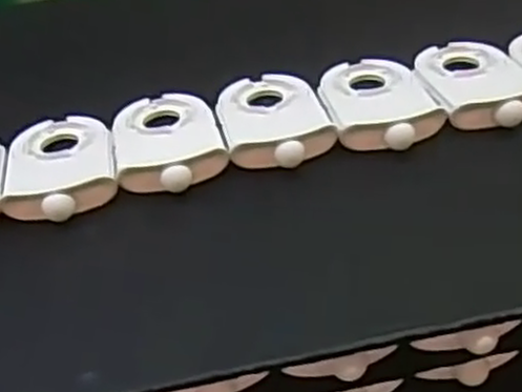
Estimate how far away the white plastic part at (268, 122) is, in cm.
44.7
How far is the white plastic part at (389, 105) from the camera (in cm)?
45.3
